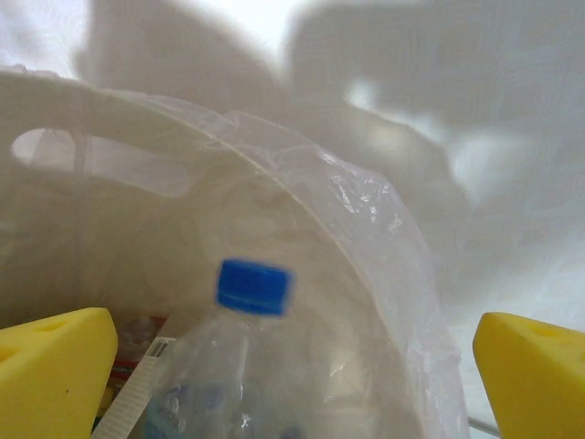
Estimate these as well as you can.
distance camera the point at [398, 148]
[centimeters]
roughly 27.8 cm
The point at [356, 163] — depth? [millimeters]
roughly 291 mm
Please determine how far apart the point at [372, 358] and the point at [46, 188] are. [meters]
roughly 0.195 m
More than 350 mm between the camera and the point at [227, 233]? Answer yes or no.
no
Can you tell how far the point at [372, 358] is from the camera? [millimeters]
roughly 183 mm
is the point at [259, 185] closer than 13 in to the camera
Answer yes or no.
yes
